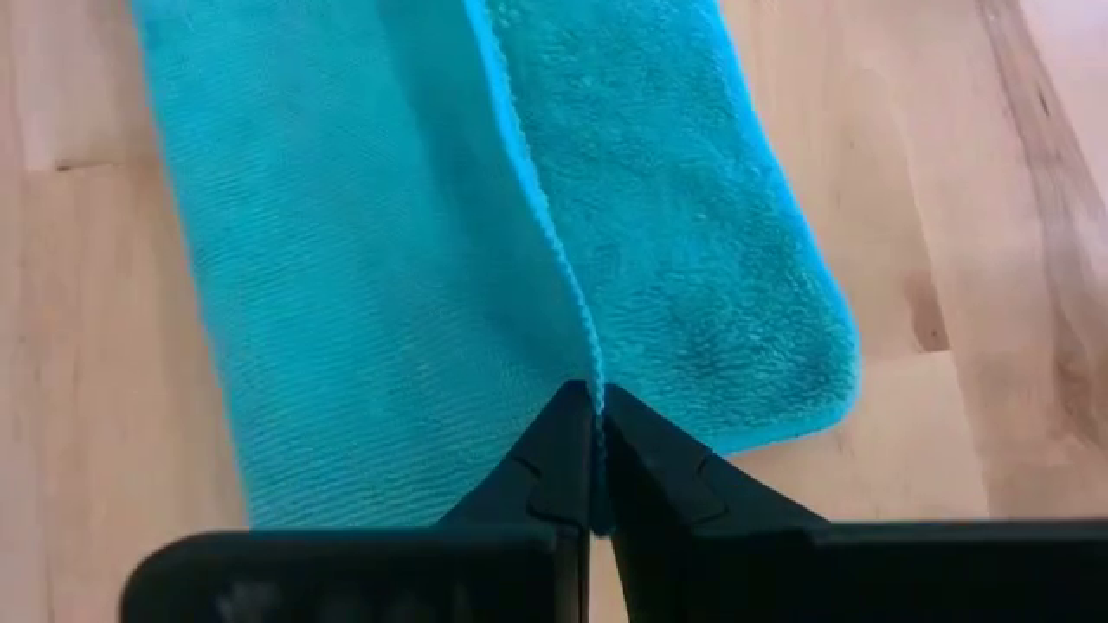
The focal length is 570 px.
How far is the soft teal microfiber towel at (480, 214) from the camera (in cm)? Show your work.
Real size ~ 16.5 cm
Edges: (197, 280), (767, 149)
Size in pixels = sqrt((767 - 197)**2 + (280 - 149)**2) = 585 px
Depth = focal length * real size / size in pixels = 570 * 16.5 / 585 = 16.1 cm
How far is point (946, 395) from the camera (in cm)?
15.7
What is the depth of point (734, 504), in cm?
6.3
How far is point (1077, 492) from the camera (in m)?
0.15
